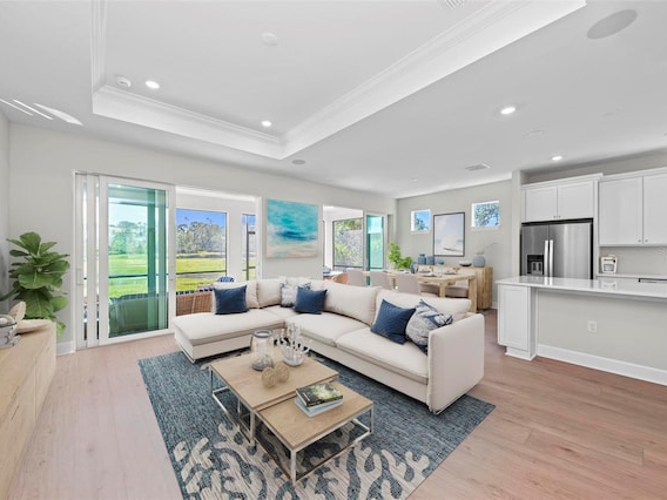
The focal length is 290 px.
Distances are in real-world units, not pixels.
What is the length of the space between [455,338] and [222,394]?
6.64ft

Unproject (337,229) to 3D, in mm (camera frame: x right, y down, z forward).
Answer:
(111, -656, 9307)

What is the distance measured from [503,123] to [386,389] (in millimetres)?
3120

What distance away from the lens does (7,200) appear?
10.1 ft

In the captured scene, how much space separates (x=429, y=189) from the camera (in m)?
6.97

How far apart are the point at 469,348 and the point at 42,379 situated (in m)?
3.48

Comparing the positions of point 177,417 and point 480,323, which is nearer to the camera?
point 177,417

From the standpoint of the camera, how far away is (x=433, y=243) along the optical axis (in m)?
7.33

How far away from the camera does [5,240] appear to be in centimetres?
298

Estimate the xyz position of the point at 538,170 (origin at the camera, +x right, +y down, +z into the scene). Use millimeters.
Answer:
(3671, -1423, 5335)

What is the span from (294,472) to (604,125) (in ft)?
15.1

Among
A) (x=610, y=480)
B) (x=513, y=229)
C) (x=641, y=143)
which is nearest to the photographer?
(x=610, y=480)

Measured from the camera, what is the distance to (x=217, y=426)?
2.08 metres

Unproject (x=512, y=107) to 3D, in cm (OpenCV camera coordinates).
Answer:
(177, -141, 294)

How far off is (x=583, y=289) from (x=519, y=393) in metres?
1.34

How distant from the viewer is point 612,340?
310 centimetres

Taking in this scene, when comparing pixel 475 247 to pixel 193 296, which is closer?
pixel 193 296

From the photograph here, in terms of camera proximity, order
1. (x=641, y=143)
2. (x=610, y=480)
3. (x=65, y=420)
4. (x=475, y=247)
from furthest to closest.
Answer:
(x=475, y=247) > (x=641, y=143) > (x=65, y=420) > (x=610, y=480)

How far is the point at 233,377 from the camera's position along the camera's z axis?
7.00 ft

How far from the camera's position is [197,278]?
261 inches

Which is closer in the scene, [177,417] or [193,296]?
[177,417]

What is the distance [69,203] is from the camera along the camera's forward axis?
11.3 feet

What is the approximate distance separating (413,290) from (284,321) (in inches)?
84.9
